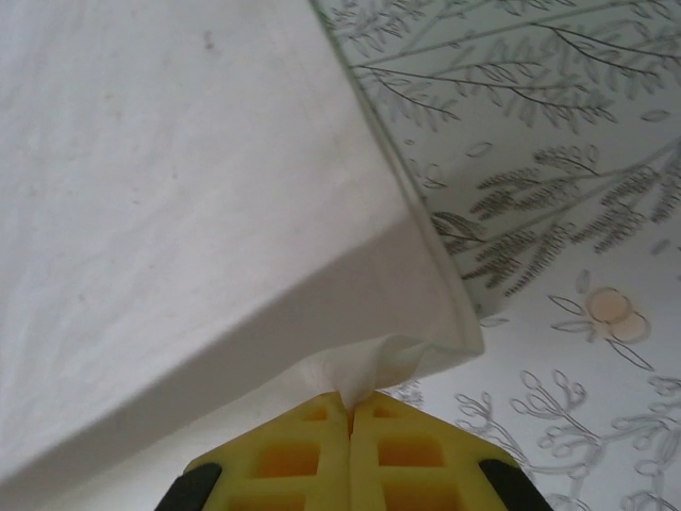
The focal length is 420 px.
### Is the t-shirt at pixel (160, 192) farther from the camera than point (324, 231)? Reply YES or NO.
YES

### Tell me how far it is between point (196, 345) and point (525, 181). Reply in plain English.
About 6.2 inches, straight-line.

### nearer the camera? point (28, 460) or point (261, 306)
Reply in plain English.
Pretty sure it's point (261, 306).

